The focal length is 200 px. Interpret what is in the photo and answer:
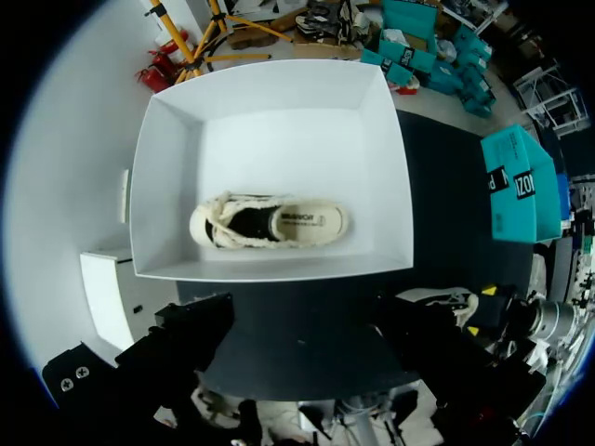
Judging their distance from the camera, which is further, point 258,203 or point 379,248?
point 379,248

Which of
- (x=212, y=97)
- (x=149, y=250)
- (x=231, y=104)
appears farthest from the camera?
(x=231, y=104)

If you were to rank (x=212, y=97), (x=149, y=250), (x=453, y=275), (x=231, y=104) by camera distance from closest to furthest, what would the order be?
1. (x=149, y=250)
2. (x=212, y=97)
3. (x=231, y=104)
4. (x=453, y=275)

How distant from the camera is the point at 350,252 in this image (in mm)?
340

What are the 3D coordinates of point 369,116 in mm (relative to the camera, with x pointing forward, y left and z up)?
(289, -115, 195)

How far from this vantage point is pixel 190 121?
32.2cm

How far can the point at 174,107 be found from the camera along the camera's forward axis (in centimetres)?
25.4

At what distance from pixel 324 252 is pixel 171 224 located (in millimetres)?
287

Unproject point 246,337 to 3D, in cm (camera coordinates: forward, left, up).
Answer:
(34.4, 11.5, -22.2)

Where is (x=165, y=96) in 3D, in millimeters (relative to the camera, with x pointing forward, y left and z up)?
(213, 232, 224)

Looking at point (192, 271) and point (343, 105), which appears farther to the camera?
point (343, 105)

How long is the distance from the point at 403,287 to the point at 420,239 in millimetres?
103

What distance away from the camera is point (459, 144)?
34.8cm

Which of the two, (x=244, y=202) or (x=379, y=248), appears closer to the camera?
(x=244, y=202)

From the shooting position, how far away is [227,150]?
339 mm

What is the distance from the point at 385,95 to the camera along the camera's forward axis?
0.21 metres

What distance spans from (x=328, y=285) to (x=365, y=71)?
0.37 meters

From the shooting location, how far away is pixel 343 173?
341 mm

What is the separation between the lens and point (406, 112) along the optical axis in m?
0.35

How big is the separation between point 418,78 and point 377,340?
174.6 cm

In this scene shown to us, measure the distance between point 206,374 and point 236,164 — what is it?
0.50 metres

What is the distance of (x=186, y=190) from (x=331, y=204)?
0.926ft

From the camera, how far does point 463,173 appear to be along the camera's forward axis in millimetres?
349
